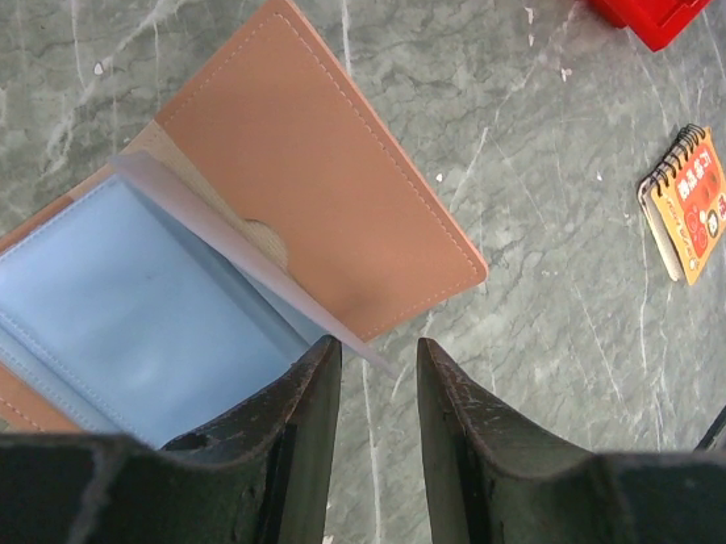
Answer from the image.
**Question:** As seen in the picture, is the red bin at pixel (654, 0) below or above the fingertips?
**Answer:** above

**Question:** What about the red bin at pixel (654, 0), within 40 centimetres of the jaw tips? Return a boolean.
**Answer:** true

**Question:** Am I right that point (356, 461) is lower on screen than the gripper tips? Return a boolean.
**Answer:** true

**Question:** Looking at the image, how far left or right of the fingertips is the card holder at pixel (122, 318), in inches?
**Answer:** 3.1 to the left

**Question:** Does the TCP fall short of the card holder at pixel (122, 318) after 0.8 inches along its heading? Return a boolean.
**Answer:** false

